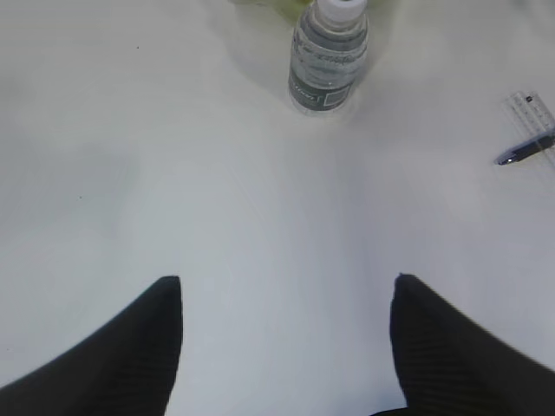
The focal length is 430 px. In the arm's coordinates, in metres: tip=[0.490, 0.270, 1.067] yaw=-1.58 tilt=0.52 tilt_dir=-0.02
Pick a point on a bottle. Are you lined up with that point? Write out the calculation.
Bottle: at (330, 36)
Going straight down, the gripper lands at: (280, 273)
Offset right in the picture ≈ 0.033 m
Offset up in the picture ≈ 0.166 m
Picture right, in the arm's axes = (cos(yaw), sin(yaw)) = (cos(-1.58), sin(-1.58)) = (-0.009, -1.000)
Picture up, in the arm's axes = (-sin(yaw), cos(yaw)) = (1.000, -0.009)
Move = offset right · picture right + offset up · picture up = 0.033 · (-0.009, -1.000) + 0.166 · (1.000, -0.009) = (0.166, -0.034) m
Target = tip + move = (0.490, 0.270) + (0.166, -0.034) = (0.656, 0.236) m
Distance to move = √(0.166² + (-0.034)²) = 0.169 m
Lined up (within 0.02 m)? 0.169 ≥ 0.02, so no
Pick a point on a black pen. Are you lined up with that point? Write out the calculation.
Black pen: at (540, 143)
Going straight down, the gripper lands at: (280, 273)
Offset right in the picture ≈ 0.257 m
Offset up in the picture ≈ 0.129 m
Picture right, in the arm's axes = (cos(yaw), sin(yaw)) = (cos(-1.58), sin(-1.58)) = (-0.009, -1.000)
Picture up, in the arm's axes = (-sin(yaw), cos(yaw)) = (1.000, -0.009)
Move = offset right · picture right + offset up · picture up = 0.257 · (-0.009, -1.000) + 0.129 · (1.000, -0.009) = (0.127, -0.258) m
Target = tip + move = (0.490, 0.270) + (0.127, -0.258) = (0.617, 0.012) m
Distance to move = √(0.127² + (-0.258)²) = 0.288 m
Lined up (within 0.02 m)? 0.288 ≥ 0.02, so no
